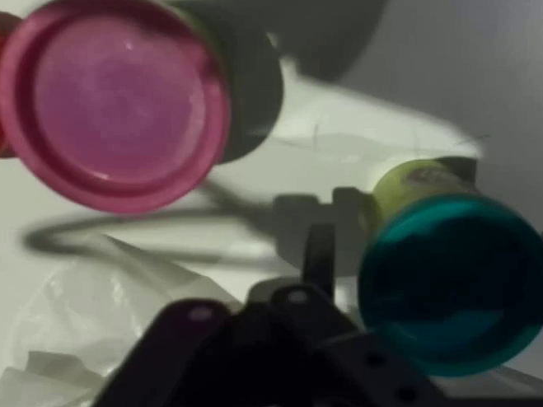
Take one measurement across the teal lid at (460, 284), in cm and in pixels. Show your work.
Physical size ≈ 4.9 cm
Opposite edges: (385, 225), (532, 340)
Apparent size = √((532 - 385)² + (340 - 225)²) = 187 px
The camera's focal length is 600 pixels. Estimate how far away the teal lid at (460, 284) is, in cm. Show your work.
Depth = focal length · physical size / apparent size = 600 · 4.9 / 187 = 15.7 cm
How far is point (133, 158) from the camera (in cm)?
14.4
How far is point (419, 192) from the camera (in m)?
0.165
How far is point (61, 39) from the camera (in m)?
0.133
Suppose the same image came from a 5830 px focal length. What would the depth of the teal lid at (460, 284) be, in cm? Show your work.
Depth = focal length · physical size / apparent size = 5830 · 4.9 / 187 = 152.8 cm
